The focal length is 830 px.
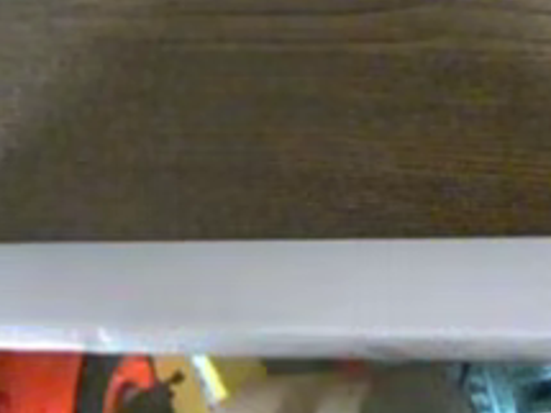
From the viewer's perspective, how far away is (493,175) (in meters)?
0.169

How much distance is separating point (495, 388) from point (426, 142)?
75mm

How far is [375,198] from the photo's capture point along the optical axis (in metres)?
0.176

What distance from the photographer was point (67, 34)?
0.638 feet

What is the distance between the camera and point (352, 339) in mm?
80

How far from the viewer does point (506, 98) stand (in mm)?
167

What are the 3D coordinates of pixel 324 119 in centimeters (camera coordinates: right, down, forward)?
(1.1, -1.9, 17.8)

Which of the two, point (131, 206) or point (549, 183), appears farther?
point (131, 206)

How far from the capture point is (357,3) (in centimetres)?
17.5

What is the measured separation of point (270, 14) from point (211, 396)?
0.271 ft

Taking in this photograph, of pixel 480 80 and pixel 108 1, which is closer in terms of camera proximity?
pixel 480 80

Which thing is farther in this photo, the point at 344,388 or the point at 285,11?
the point at 285,11

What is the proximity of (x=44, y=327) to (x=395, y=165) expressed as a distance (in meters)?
0.102

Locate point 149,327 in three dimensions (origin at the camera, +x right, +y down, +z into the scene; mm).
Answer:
(-12, 12, 86)

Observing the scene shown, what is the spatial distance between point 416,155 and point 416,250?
24 mm

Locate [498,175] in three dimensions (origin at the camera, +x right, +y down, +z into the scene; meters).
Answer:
(0.046, -0.006, 0.169)

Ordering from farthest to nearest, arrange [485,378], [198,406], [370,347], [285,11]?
[285,11] > [198,406] > [485,378] > [370,347]

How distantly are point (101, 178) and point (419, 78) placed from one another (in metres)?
0.076

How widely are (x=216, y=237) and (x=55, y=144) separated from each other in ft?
0.146

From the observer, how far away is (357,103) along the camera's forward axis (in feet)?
0.578

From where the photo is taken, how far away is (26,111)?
0.650 ft

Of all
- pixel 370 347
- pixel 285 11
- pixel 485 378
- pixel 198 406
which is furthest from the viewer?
pixel 285 11

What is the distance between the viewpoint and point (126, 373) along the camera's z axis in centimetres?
16.9
